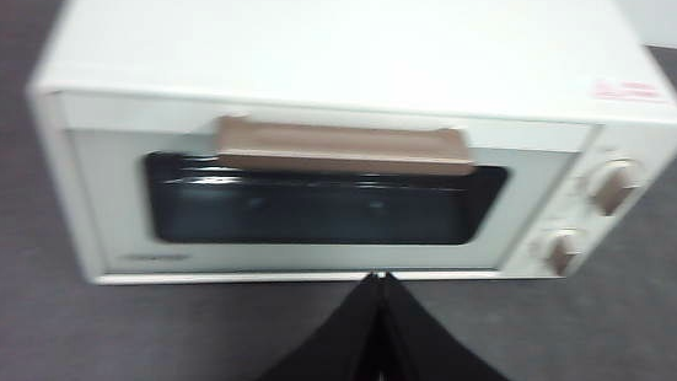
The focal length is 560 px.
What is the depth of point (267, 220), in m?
0.372
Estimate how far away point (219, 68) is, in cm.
29.5
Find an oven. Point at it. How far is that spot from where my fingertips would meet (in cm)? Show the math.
Where the fingertips would meet: at (383, 312), depth ≈ 12.3 cm
Oven: at (347, 105), depth ≈ 29.4 cm
Forward = object depth − fingertip depth = 29.4 − 12.3 = 17.1 cm
Right of the fingertips ≈ -1.8 cm
Down from the fingertips ≈ -6.9 cm
Distance = √(forward² + right² + down²) = √(17.1² + (-1.8)² + (-6.9)²) = 18.5 cm
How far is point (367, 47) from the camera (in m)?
0.332
